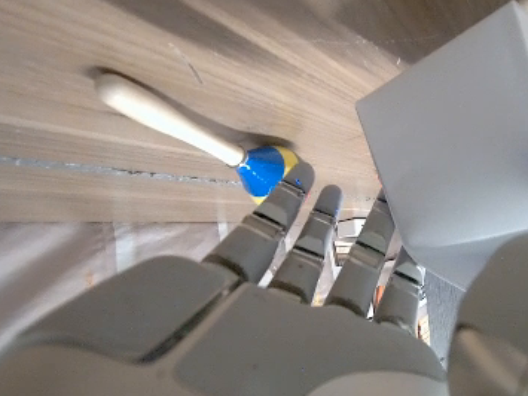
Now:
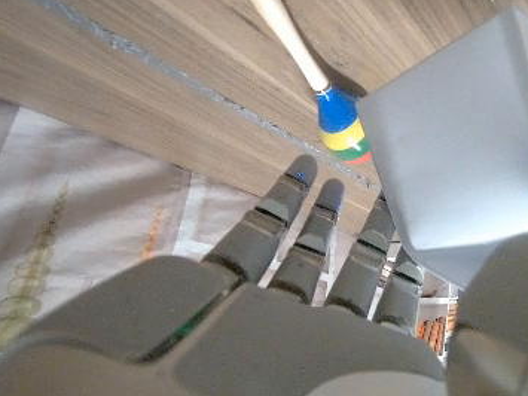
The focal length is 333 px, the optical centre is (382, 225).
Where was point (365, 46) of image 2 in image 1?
[274, 112]
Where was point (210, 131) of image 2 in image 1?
[121, 194]
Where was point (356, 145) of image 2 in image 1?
hidden
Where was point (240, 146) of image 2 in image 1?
[160, 197]
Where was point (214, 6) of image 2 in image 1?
[86, 113]
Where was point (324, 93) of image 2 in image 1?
[242, 164]
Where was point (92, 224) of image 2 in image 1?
[14, 320]
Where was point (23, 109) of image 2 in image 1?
out of view
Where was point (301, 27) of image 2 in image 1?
[197, 112]
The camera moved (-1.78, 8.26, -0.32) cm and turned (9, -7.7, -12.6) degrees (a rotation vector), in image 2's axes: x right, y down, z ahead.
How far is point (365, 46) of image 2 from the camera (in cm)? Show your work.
Same point in image 1: (274, 112)
Lens distortion: small, but non-square pixels can throw off triangulation
Depth by eye ≈ 26.5 cm
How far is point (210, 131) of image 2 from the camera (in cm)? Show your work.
Same point in image 1: (121, 194)
Lens distortion: small, but non-square pixels can throw off triangulation
Depth by eye ≈ 42.7 cm
